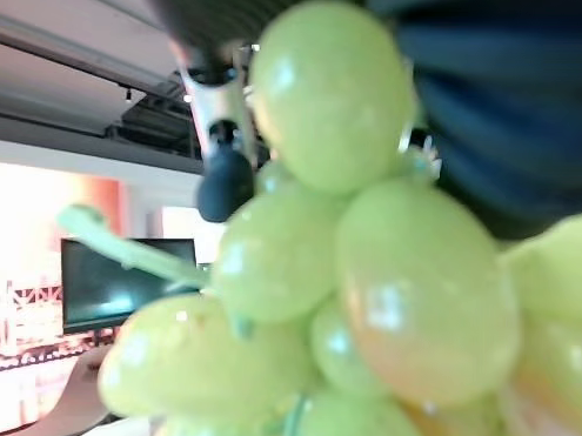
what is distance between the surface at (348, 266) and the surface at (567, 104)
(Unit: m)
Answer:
0.034 m.
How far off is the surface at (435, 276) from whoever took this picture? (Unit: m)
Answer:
0.046 m.
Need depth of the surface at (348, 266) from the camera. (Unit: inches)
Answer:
2.0 in.
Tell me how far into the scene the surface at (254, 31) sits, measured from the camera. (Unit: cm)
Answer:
6.4 cm.
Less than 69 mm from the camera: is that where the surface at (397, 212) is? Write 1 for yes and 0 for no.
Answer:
1
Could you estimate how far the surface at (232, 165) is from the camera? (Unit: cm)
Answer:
7.8 cm.
